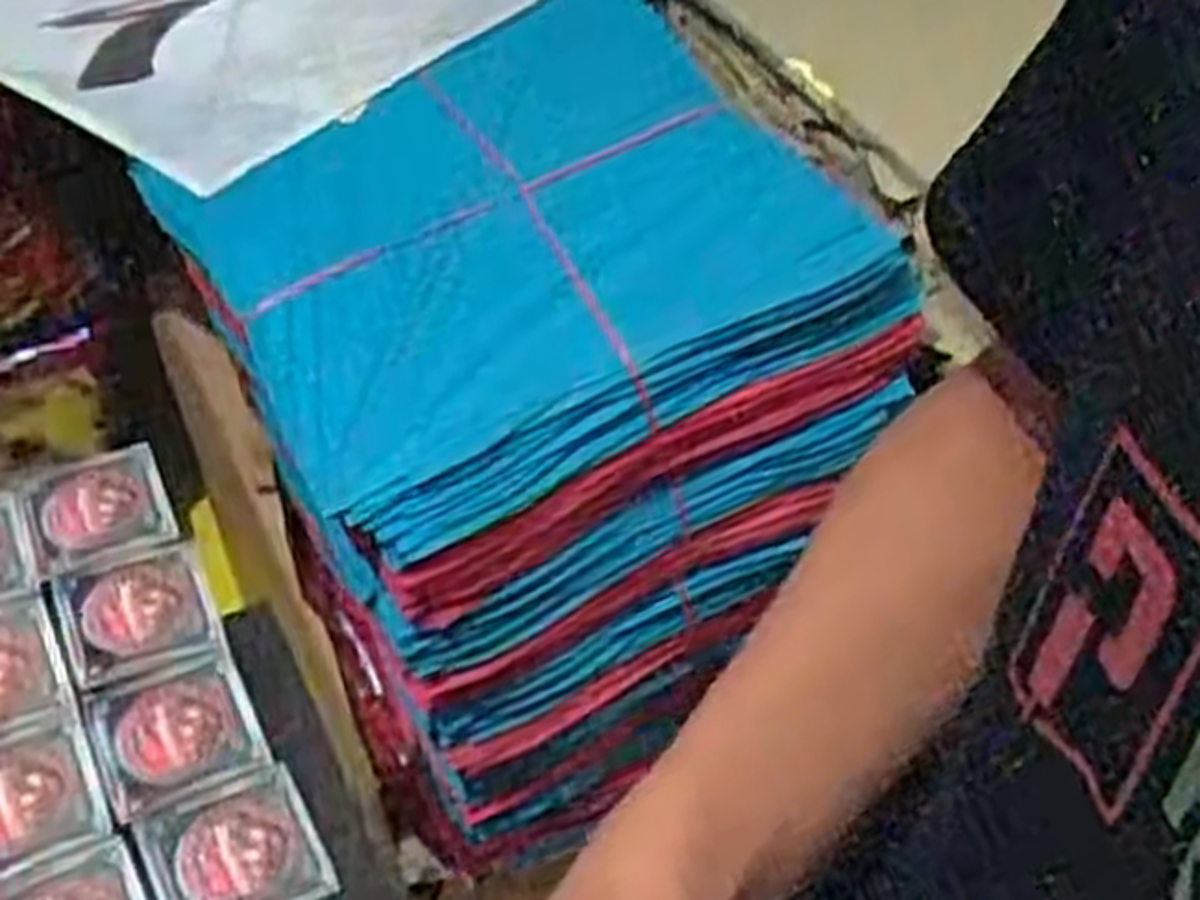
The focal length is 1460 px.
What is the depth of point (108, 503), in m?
0.638
